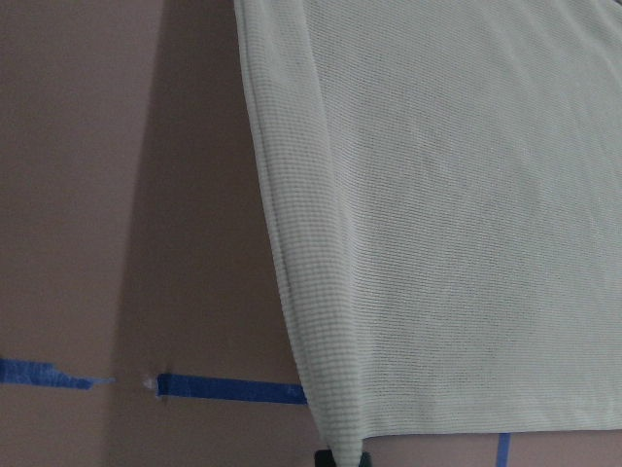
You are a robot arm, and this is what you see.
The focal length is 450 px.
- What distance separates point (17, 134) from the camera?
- Approximately 0.194 meters
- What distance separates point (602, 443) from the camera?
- Approximately 0.339 meters
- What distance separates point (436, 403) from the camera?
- Approximately 0.273 meters
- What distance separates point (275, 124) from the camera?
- Approximately 0.178 meters
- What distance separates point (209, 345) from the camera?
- Approximately 0.222 meters
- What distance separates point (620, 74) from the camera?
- Approximately 0.371 meters
